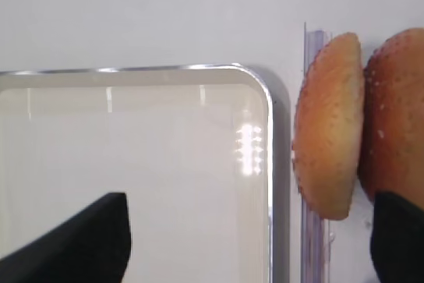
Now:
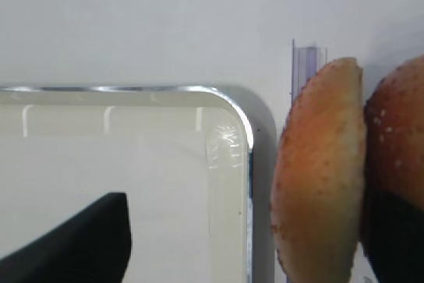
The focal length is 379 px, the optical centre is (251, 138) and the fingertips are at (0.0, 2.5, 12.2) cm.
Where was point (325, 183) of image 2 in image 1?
[335, 118]
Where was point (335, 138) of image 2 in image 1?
[342, 86]
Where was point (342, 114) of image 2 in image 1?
[347, 70]
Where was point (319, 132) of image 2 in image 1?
[330, 83]
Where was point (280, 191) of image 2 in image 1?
[302, 130]
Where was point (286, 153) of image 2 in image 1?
[305, 102]
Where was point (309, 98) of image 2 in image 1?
[322, 61]
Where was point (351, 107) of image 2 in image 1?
[353, 65]
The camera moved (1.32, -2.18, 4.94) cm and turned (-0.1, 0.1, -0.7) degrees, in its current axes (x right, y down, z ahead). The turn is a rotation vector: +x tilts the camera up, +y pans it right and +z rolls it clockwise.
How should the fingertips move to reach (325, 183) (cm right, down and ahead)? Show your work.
Same point in image 1: (335, 118)
Lens distortion: small
Without the rotation = (335, 118) rotated by (0.1, -0.1, 0.7) degrees = (335, 118)
Parallax in y = 118 - 183 = -65 px
Pixels from centre = 118 - 138 = -20 px
Depth = (focal length * move down - pixels from centre * move ahead) / parallax = (379 * (-2.18) - (-20) * 4.94) / (-65) = (-826.22 - (-98.8)) / (-65) = -727.42 / (-65) = 11.2 cm
Right of the camera = (x - centre x) * depth / focal length = (325 - 251) * 11.2 / 379 = 2.2 cm
Down from the camera = (y - centre y) * depth / focal length = (183 - 138) * 11.2 / 379 = 1.3 cm
Offset = (right, down, depth) - fingertips = (2.2, 1.3, 11.2) - (0.0, 2.5, 12.2) = (2.2, -1.2, -1.0) cm
Would closing now pinch that exact spot? maybe
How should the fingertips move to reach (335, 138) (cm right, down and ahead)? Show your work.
Same point in image 1: (342, 86)
Lens distortion: small
Without the rotation = (342, 86) rotated by (0.1, -0.1, 0.7) degrees = (342, 86)
Parallax in y = 86 - 138 = -52 px
Pixels from centre = 86 - 138 = -52 px
Depth = (focal length * move down - pixels from centre * move ahead) / parallax = (379 * (-2.18) - (-52) * 4.94) / (-52) = (-826.22 - (-256.88)) / (-52) = -569.34 / (-52) = 10.9 cm
Right of the camera = (x - centre x) * depth / focal length = (335 - 251) * 10.9 / 379 = 2.4 cm
Down from the camera = (y - centre y) * depth / focal length = (138 - 138) * 10.9 / 379 = 0.0 cm
Offset = (right, down, depth) - fingertips = (2.4, 0.0, 10.9) - (0.0, 2.5, 12.2) = (2.4, -2.5, -1.3) cm
Would closing now pinch that exact spot? no
